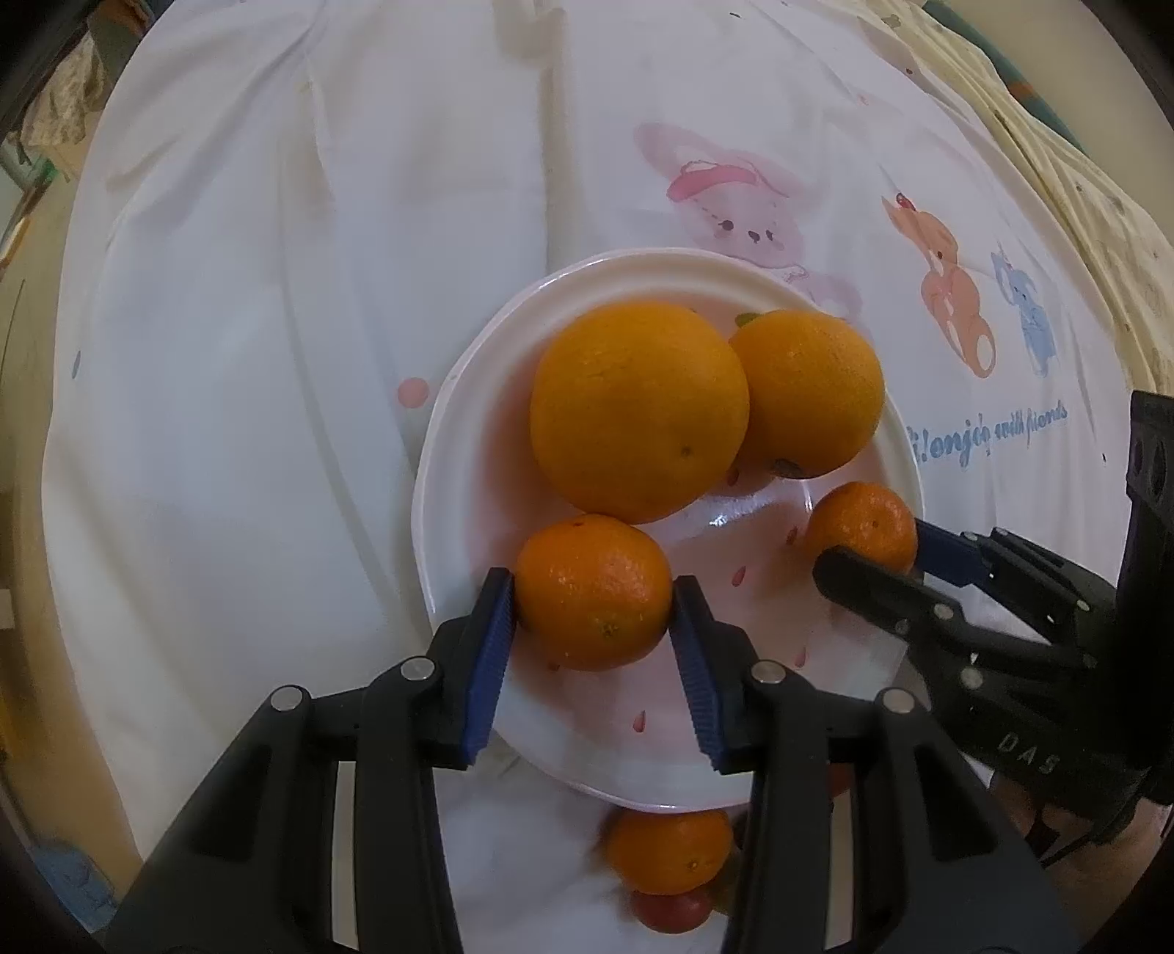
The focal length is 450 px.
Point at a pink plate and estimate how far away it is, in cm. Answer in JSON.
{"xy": [613, 733], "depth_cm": 12.7}
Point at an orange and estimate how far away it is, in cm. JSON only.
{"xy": [637, 402], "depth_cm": 10.8}
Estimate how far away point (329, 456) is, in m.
0.121
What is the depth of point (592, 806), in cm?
12.5
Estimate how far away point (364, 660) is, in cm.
11.4
